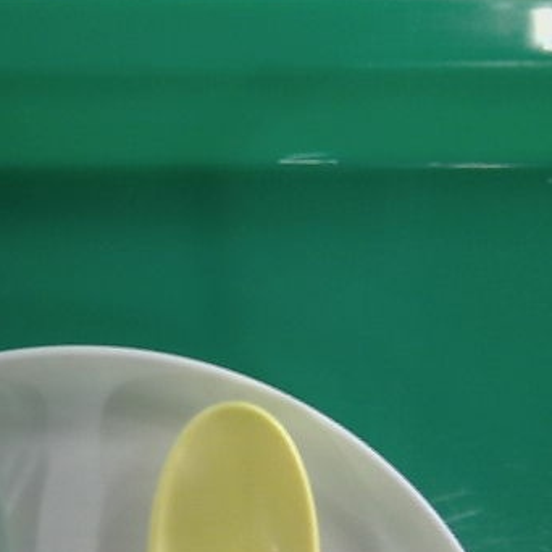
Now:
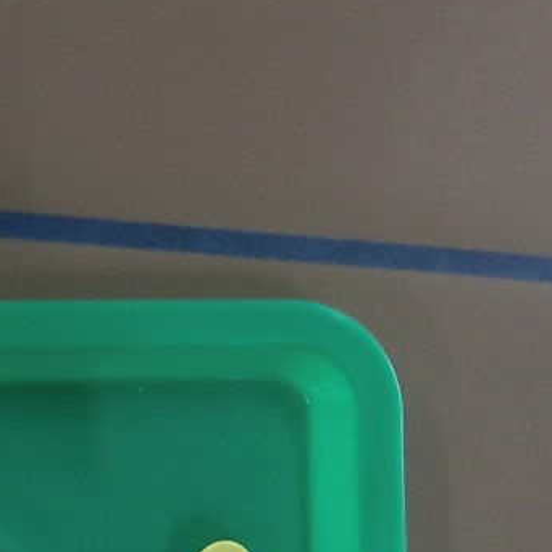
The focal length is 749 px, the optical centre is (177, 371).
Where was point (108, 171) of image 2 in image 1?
out of view
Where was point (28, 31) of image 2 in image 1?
out of view
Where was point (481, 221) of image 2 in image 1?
out of view
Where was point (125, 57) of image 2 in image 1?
out of view
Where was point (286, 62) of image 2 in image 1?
out of view
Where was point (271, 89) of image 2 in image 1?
out of view
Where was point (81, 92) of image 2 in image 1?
out of view
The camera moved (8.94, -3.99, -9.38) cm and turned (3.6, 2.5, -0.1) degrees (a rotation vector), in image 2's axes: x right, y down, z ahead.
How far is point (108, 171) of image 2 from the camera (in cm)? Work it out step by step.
Same point in image 1: out of view, so can't triangulate
Depth by eye ≈ 27.4 cm
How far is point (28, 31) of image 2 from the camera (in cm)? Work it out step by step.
Same point in image 1: out of view, so can't triangulate
Depth by eye ≈ 27.3 cm
